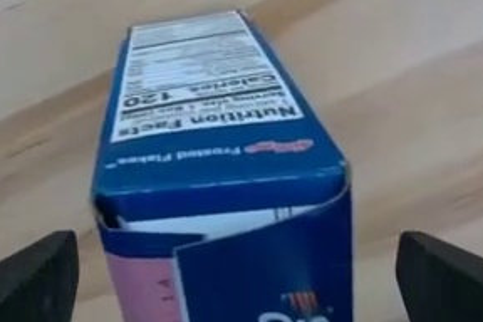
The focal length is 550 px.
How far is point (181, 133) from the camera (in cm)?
10.1
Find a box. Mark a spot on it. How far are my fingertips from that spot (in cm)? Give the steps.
Where the fingertips would meet: at (241, 254), depth ~ 11.0 cm
Box: at (222, 176), depth ~ 8.5 cm
Ahead = object depth - fingertip depth = 8.5 - 11.0 = -2.5 cm
Right of the fingertips ~ -0.5 cm
Down from the fingertips ~ -1.6 cm
Total distance = sqrt(ahead**2 + right**2 + down**2) = sqrt((-2.5)**2 + (-0.5)**2 + (-1.6)**2) = 3.0 cm
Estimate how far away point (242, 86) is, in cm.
11.8
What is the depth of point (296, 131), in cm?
9.5
